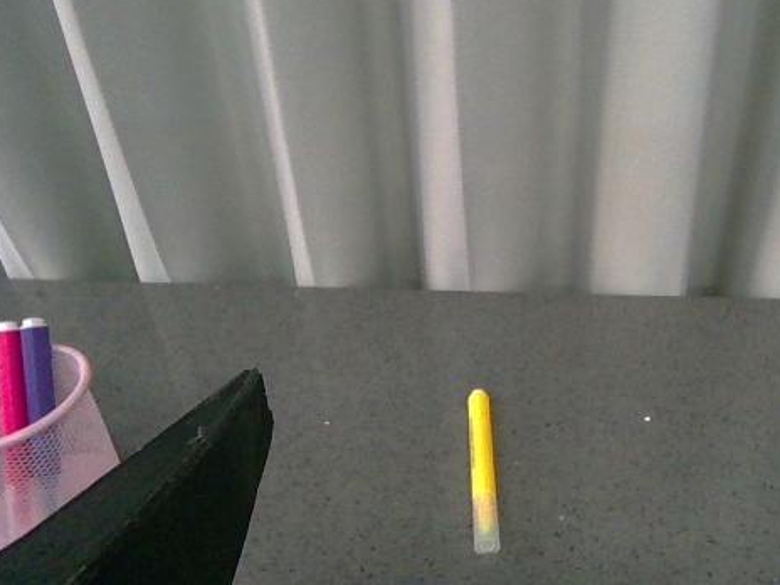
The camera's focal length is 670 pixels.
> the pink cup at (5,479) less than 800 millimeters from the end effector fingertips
Yes
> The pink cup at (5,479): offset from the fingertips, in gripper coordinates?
271 millimeters left, then 228 millimeters down, then 176 millimeters forward
